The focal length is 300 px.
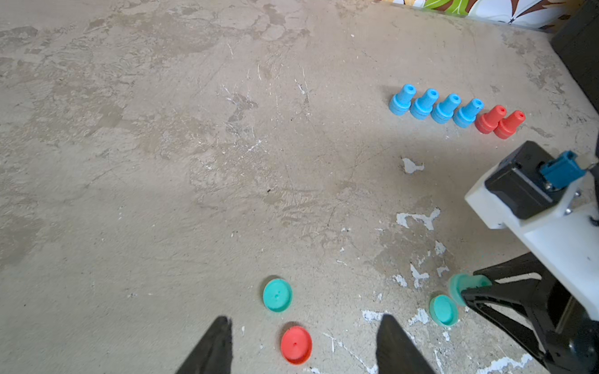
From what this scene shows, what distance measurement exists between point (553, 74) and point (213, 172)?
64.4 centimetres

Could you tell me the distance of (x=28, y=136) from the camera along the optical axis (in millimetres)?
293

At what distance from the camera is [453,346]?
11.64 inches

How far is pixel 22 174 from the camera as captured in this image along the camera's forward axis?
0.278 meters

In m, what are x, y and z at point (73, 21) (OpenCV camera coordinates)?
(-0.275, -0.190, 0.361)

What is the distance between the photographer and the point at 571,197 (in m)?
0.164

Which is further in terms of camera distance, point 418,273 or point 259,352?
point 418,273

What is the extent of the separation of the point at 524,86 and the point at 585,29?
17.5cm

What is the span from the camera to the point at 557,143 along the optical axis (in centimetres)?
46.1

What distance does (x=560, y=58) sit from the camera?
1.890ft

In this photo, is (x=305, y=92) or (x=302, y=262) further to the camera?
(x=305, y=92)

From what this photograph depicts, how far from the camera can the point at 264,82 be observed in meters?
0.385

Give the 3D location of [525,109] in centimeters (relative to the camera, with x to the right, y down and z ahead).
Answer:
(37.3, -12.1, 48.1)

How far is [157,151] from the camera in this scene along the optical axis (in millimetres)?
314

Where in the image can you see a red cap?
[296,345]

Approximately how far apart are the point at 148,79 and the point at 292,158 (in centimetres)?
18.8

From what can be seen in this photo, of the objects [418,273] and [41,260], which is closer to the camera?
[41,260]

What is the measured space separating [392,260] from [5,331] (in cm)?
32.2
